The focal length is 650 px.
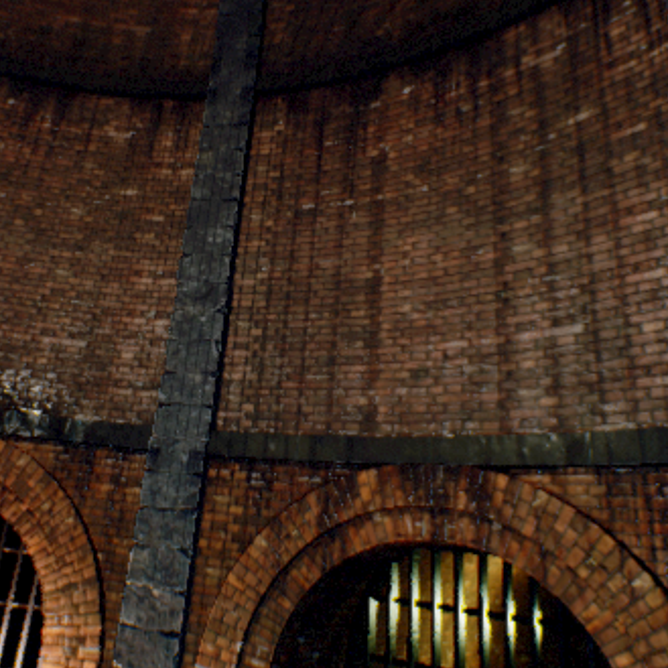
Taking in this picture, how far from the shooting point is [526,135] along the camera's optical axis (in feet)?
23.3

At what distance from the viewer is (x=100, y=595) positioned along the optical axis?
6704mm

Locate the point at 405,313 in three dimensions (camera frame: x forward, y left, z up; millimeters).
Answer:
(7167, -709, 232)

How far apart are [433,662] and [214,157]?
7.01m

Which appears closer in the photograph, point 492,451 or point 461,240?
point 492,451

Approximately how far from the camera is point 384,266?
24.5 feet

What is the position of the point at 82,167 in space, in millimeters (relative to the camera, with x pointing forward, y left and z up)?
(8485, 3508, 2311)

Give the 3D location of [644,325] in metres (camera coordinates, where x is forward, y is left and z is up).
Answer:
(5.81, -2.50, 0.09)

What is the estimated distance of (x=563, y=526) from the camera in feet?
18.4

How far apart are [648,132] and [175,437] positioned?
554cm

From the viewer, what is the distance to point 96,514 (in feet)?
23.3

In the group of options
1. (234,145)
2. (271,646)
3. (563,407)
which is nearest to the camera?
(563,407)

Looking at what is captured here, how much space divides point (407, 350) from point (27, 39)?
7.14m

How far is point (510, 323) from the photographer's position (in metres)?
6.57

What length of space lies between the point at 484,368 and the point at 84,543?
457 cm

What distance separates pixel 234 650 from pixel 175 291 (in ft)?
13.4

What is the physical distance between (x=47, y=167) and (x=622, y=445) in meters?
7.48

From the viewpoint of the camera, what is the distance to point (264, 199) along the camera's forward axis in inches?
327

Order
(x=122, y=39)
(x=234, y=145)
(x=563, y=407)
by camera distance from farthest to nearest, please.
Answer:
1. (x=122, y=39)
2. (x=234, y=145)
3. (x=563, y=407)

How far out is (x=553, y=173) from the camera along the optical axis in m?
6.79

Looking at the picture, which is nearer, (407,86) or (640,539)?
(640,539)

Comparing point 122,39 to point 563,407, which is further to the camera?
point 122,39

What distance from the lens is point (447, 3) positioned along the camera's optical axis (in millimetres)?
8272
